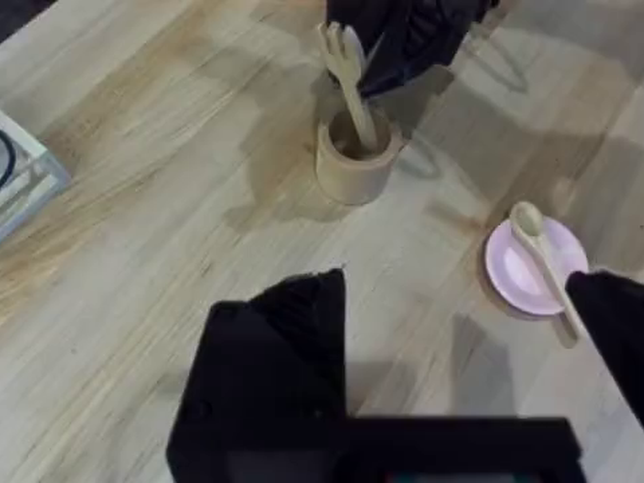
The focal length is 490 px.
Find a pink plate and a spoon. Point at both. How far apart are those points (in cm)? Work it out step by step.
Pink plate: pixel (513, 270), depth ≈ 37.3 cm
Spoon: pixel (527, 219), depth ≈ 37.5 cm
Offset across the image ≈ 4.1 cm
Depth offset = 37.5 - 37.3 = 0.2 cm
Distance = √(offset across the image² + depth offset²) = √(4.1² + 0.2²) = 4.1 cm
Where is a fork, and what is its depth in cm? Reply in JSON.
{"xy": [342, 52], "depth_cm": 26.5}
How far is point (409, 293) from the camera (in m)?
0.364
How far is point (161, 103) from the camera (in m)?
0.398
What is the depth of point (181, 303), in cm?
34.6
